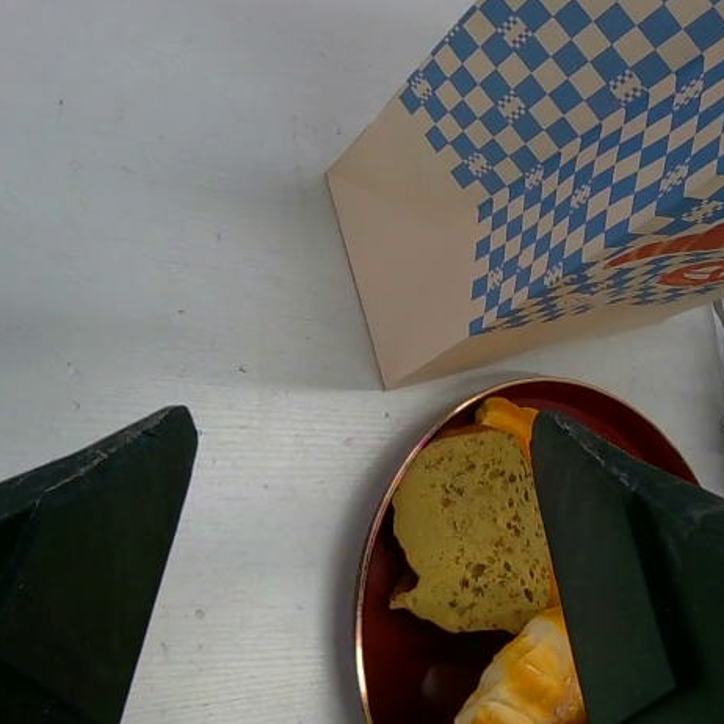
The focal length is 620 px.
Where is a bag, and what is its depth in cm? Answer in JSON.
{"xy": [621, 148], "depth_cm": 22.6}
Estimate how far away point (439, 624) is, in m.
0.335
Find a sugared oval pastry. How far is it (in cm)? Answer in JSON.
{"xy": [527, 685], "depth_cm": 27.9}
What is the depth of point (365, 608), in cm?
33.9
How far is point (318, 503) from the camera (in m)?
0.356
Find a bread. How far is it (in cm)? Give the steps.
Position in the image: (467, 527)
Edge pixels: (471, 630), (474, 431)
Span in pixels = sqrt((474 - 471)^2 + (630 - 431)^2) = 199 px
Actual span: about 10.9 cm
Distance = focal length * actual span / span in pixels = 620 * 10.9 / 199 = 34.0 cm
